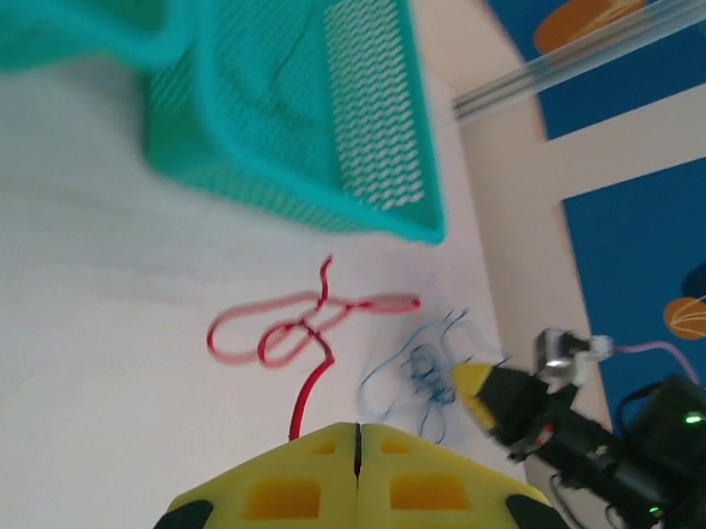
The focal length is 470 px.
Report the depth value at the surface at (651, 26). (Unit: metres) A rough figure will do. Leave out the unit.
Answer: 0.74
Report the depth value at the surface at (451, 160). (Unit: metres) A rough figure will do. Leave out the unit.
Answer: 0.78
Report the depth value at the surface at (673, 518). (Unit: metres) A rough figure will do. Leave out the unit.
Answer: 0.36
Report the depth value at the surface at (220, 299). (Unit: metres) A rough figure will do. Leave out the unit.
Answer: 0.33
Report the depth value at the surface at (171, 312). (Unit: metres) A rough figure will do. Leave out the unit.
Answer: 0.30
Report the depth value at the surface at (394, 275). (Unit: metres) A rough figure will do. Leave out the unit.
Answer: 0.54
